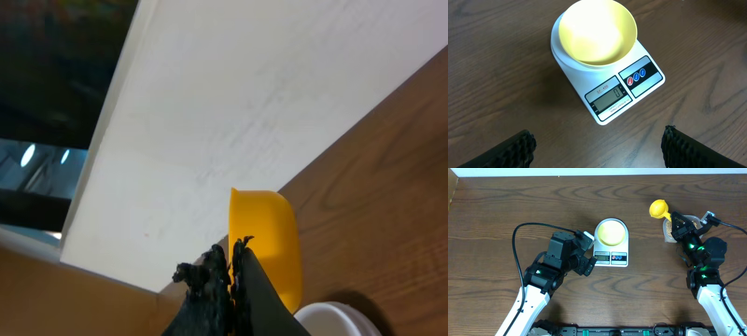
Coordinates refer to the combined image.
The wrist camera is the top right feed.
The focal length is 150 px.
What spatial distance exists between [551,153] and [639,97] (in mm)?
179

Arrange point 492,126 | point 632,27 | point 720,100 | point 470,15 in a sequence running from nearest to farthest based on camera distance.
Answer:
point 632,27, point 492,126, point 720,100, point 470,15

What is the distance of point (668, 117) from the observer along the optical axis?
277mm

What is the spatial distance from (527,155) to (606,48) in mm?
215

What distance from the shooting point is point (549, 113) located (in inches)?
10.78

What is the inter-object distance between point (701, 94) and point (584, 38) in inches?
9.73

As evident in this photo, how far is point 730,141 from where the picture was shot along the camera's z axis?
10.51 inches

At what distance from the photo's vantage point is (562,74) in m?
0.294

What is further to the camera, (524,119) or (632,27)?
(524,119)

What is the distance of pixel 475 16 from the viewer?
12.87 inches

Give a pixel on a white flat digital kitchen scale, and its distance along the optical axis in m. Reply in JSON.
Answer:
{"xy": [574, 76], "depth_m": 0.269}

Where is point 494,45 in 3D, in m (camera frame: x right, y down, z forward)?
(-0.214, -0.080, 0.309)

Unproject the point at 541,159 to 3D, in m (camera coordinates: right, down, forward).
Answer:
(-0.096, 0.127, 0.253)

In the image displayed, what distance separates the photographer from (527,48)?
1.011ft

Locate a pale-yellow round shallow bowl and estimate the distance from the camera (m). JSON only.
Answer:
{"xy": [595, 32], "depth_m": 0.275}

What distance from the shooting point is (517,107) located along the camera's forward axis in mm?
275

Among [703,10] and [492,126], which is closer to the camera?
[492,126]

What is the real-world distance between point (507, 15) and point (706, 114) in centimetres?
45.3

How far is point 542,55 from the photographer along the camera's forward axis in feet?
0.999
